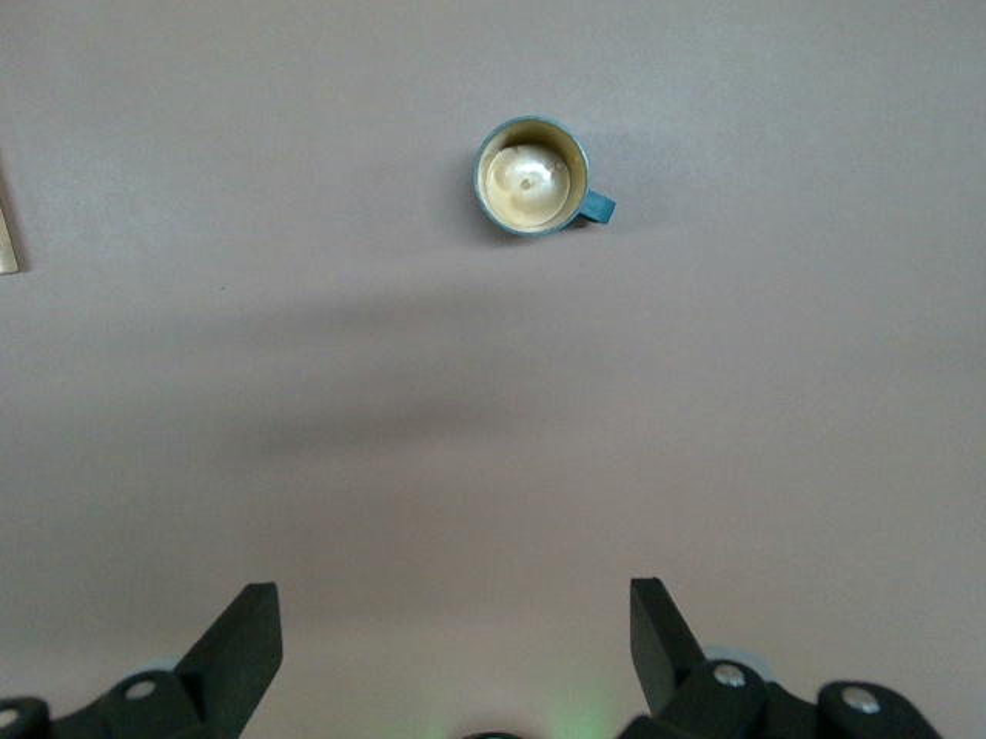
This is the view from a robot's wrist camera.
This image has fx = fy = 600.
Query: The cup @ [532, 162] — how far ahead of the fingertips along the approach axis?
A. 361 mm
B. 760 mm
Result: A
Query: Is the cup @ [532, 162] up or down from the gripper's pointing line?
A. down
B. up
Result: B
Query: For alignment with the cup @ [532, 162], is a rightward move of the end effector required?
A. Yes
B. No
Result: A
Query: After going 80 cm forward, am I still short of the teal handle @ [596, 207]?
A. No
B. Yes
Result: A
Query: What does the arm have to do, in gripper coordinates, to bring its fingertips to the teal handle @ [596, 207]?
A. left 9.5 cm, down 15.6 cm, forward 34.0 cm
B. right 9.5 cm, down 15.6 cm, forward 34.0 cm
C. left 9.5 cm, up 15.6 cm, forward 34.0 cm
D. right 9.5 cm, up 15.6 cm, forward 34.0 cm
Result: D
